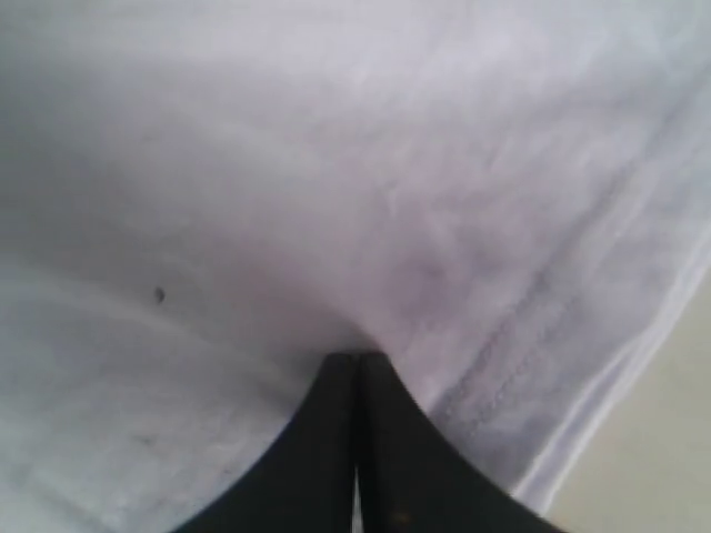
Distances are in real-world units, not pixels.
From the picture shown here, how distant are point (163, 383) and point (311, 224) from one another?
0.045m

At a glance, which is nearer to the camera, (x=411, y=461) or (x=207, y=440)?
(x=411, y=461)

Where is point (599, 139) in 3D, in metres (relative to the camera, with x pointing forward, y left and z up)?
(0.120, -0.053, 0.023)

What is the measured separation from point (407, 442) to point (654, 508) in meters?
0.065

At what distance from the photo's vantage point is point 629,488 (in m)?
0.114

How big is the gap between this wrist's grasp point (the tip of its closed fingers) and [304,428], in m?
0.035

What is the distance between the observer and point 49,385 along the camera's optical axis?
109mm

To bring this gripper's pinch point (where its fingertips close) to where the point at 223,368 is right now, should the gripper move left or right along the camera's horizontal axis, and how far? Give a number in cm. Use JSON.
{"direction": "left", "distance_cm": 2.8}

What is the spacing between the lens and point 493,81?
4.55 inches

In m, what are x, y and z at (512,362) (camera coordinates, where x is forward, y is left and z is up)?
(0.124, -0.036, -0.026)

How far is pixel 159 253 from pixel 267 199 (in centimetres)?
2.4

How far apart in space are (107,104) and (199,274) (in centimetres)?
3.6

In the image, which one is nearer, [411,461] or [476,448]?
[411,461]

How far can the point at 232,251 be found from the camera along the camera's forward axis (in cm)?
11.1

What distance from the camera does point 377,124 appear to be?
0.114 m

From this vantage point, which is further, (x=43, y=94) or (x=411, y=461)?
(x=43, y=94)

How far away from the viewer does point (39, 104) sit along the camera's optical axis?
10.1cm

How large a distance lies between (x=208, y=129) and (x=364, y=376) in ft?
0.184

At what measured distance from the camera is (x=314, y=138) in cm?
11.1

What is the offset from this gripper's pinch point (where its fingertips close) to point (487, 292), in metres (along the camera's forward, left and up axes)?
(0.002, -0.028, 0.023)

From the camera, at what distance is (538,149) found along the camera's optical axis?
11.9cm

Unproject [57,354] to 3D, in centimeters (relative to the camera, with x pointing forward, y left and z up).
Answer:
(10.8, 5.8, -2.1)

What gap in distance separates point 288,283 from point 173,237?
0.96 inches

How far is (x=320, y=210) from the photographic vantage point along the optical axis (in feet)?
0.371
